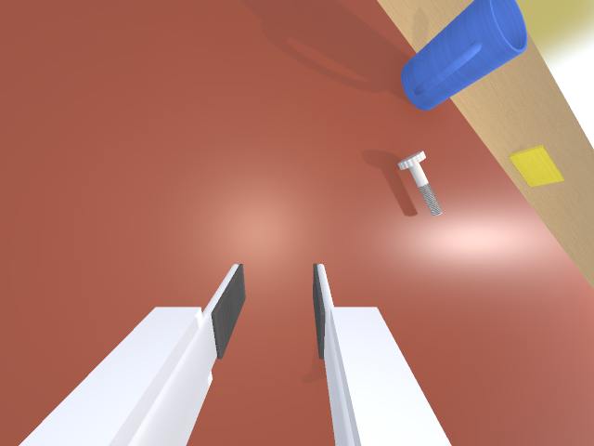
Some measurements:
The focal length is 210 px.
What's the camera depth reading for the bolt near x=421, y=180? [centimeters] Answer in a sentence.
The bolt near x=421, y=180 appears at a camera distance of 24.5 centimeters.
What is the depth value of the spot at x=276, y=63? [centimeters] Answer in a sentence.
The spot at x=276, y=63 appears at a camera distance of 20.5 centimeters.
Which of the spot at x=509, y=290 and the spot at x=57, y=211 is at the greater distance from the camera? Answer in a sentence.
For the spot at x=509, y=290 versus the spot at x=57, y=211, the deeper object is the spot at x=509, y=290.
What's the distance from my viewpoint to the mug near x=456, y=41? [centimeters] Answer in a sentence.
In this image, the depth of the mug near x=456, y=41 is roughly 21.8 centimeters.
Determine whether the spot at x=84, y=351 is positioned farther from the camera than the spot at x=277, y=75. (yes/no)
no
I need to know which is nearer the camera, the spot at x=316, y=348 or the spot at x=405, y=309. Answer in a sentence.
Comparing the spot at x=316, y=348 and the spot at x=405, y=309, the smaller distance from the camera belongs to the spot at x=316, y=348.
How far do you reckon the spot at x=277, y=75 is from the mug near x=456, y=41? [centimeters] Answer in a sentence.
The mug near x=456, y=41 lies at a distance from the spot at x=277, y=75 of about 19.3 centimeters.
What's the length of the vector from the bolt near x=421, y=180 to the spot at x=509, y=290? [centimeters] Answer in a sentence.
Going straight from the bolt near x=421, y=180 to the spot at x=509, y=290 covers 25.8 centimeters.
